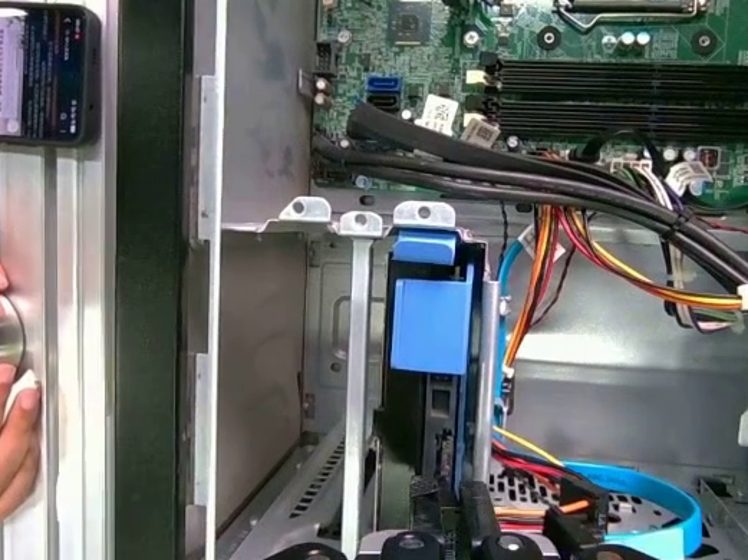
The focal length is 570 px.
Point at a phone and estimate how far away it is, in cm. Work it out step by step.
Pixel: (27, 56)
Edge pixels: (26, 144), (28, 3)
Apparent size = sqrt((28 - 26)^2 + (144 - 3)^2) = 141 px
Actual size ≈ 8.0 cm
Distance from the camera = focal length * actual size / apparent size = 570 * 8.0 / 141 = 32.3 cm
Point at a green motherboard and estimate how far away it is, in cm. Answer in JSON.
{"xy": [388, 25], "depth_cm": 29.3}
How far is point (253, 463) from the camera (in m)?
0.240
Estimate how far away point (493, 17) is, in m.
0.287
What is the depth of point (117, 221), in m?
0.151
